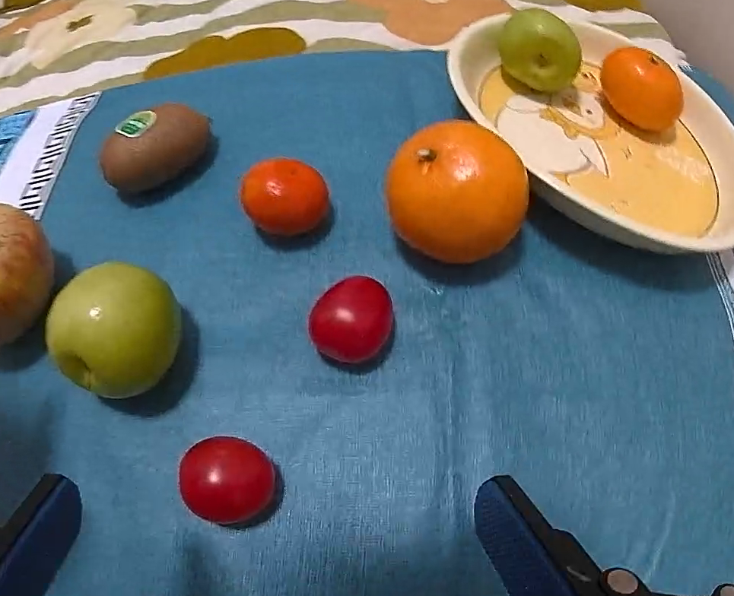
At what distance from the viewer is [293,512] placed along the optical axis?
15.5 centimetres

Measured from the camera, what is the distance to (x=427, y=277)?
8.01 inches

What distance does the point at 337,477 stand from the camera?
0.16m

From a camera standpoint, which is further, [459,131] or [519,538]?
[459,131]

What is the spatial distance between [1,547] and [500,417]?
0.544ft

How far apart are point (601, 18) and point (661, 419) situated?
0.81 metres

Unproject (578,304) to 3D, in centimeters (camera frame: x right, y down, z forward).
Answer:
(9.6, 0.1, 19.6)

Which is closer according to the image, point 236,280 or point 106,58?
point 236,280

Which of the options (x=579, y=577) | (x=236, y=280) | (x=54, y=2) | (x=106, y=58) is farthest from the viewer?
(x=54, y=2)

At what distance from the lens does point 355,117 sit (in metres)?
0.26

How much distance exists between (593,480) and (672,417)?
5.2 centimetres

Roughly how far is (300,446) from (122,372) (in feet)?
0.24

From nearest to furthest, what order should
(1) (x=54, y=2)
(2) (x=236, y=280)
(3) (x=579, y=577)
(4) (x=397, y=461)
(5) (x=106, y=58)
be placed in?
(3) (x=579, y=577), (4) (x=397, y=461), (2) (x=236, y=280), (5) (x=106, y=58), (1) (x=54, y=2)

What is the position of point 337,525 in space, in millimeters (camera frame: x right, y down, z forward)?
(-8, 81, 153)

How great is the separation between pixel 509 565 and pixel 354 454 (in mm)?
87

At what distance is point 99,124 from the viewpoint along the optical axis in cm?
27.7

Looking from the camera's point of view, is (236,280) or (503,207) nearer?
(503,207)

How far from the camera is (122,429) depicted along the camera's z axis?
0.560 feet

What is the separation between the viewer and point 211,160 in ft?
0.81

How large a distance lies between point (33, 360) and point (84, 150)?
155mm

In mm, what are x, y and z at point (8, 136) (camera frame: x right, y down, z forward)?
(-282, -145, 283)

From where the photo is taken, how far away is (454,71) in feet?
0.74

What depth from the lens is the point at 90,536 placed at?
0.481 ft
